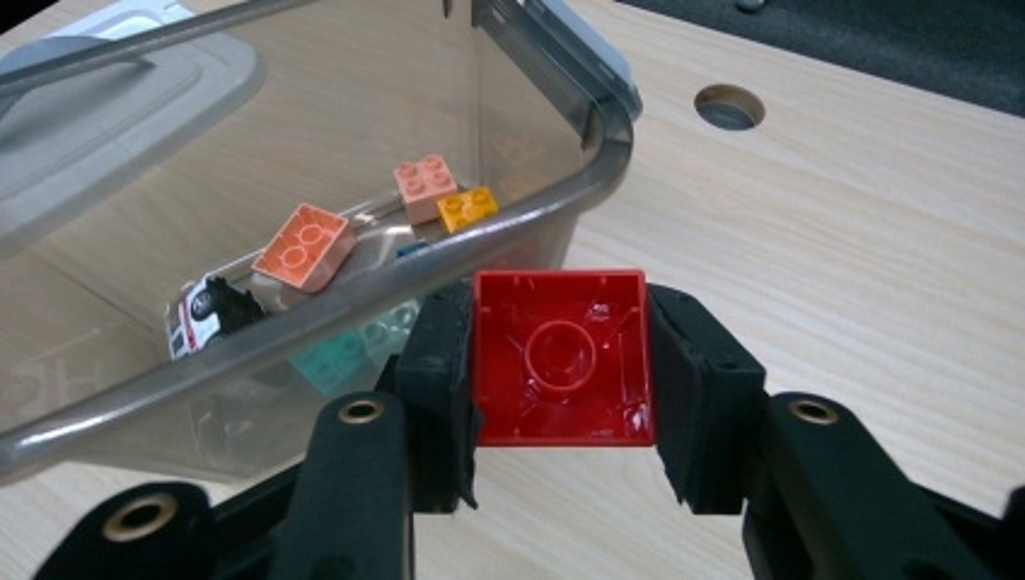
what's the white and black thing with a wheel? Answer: It looks like a small toy vehicle.
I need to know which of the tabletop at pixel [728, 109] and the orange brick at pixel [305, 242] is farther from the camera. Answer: The tabletop.
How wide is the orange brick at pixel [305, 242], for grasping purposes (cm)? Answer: 3.9 centimetres.
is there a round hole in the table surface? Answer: yes, there is
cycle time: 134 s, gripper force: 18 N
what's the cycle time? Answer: 134 s
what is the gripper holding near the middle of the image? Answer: a red toy brick
